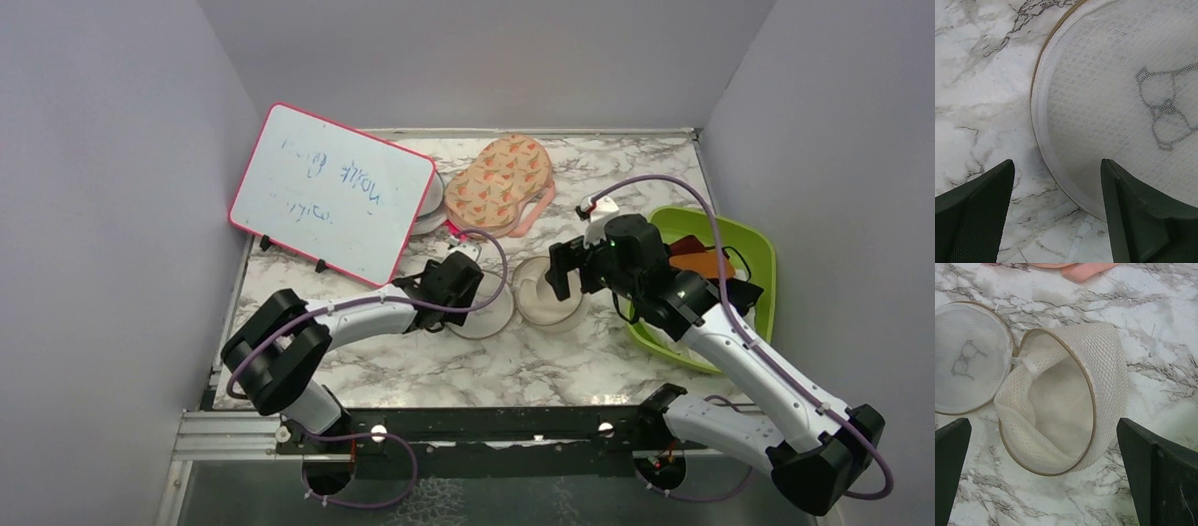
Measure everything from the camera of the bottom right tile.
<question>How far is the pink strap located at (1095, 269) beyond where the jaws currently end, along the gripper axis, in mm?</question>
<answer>265mm</answer>
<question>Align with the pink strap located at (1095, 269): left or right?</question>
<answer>right</answer>
